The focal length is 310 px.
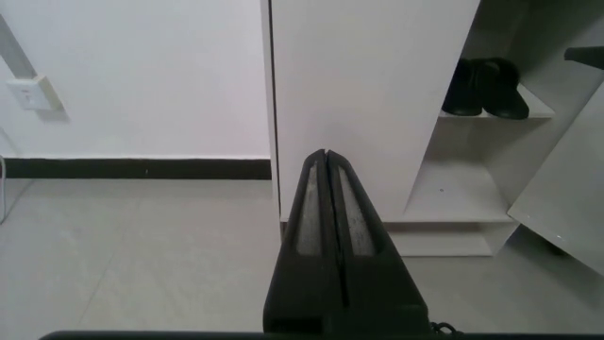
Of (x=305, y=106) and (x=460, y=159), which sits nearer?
(x=305, y=106)

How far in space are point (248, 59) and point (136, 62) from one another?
0.27 metres

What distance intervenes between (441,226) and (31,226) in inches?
43.92

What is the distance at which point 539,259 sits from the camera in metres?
0.78

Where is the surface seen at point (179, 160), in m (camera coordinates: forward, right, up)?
(0.905, -0.358, 0.042)

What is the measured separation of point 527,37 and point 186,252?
36.82 inches

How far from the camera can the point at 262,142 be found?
87.4cm

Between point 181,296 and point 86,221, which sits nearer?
point 181,296

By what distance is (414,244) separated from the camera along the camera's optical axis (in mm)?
784

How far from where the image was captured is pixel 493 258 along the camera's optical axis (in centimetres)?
77.8

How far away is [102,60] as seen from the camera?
0.73 metres

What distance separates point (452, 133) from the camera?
0.85 metres

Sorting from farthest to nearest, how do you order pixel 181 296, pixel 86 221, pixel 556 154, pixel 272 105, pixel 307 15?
pixel 86 221 > pixel 181 296 > pixel 556 154 > pixel 272 105 > pixel 307 15

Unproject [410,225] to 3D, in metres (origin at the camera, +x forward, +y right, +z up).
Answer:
(0.811, 0.293, -0.136)

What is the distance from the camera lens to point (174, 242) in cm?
79.5

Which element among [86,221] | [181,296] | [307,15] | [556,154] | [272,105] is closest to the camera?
[307,15]

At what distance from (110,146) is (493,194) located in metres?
1.04

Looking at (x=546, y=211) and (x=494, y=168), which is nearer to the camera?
(x=546, y=211)

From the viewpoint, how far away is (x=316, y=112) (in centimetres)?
48.8

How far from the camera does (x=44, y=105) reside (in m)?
0.77

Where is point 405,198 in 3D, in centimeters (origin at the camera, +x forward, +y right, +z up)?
(62.8, 21.7, -5.1)

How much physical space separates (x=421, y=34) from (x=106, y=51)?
0.70 metres

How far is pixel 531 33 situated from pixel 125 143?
1.05m
